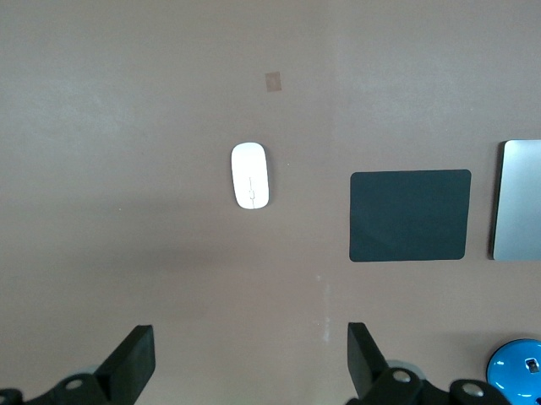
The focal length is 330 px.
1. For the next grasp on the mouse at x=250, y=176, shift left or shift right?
left
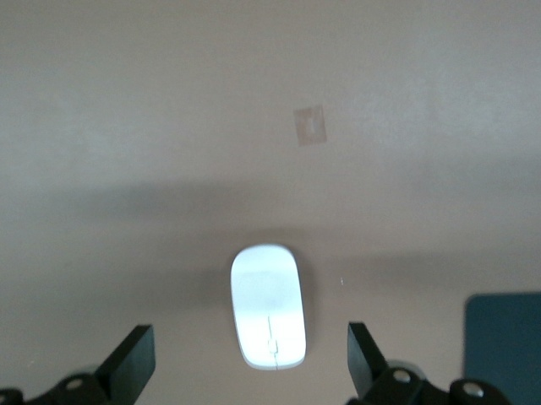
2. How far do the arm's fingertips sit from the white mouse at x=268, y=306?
about 4.6 in
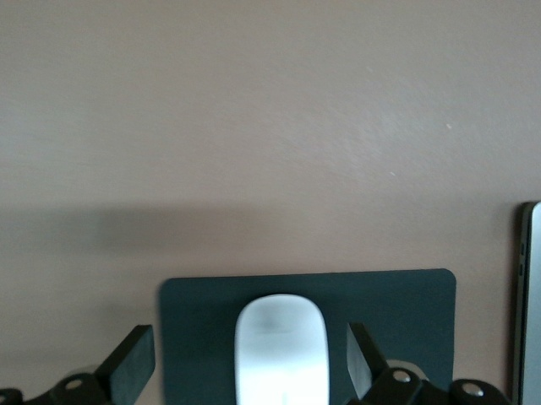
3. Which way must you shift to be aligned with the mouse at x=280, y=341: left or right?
right
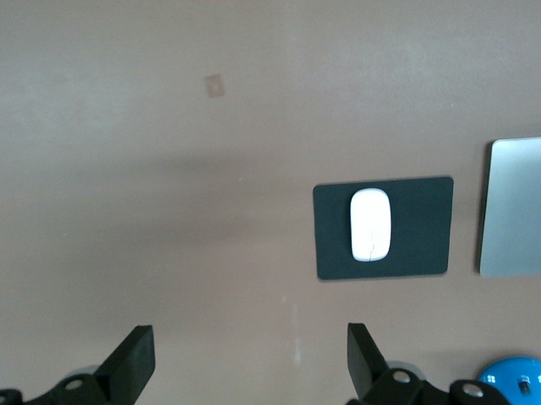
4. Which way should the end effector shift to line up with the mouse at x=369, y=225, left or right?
right
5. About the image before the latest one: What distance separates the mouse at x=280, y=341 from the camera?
about 8.2 in
